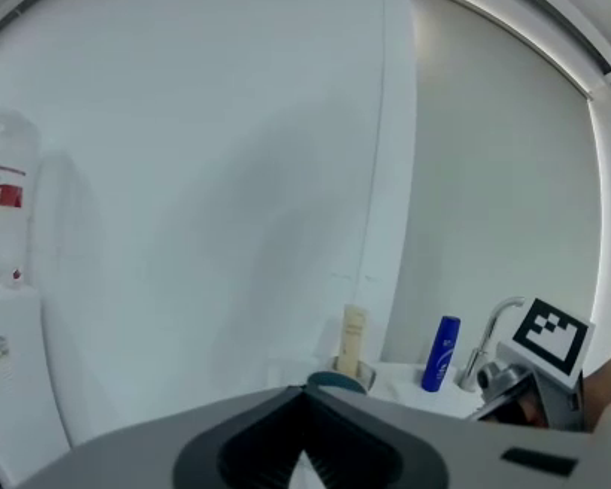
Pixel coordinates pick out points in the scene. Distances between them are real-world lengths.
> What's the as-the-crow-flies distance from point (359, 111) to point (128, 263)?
67.4cm
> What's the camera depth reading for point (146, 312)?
46.2cm
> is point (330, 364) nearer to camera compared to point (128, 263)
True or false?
true
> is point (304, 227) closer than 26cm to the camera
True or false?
false
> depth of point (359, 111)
51.7cm
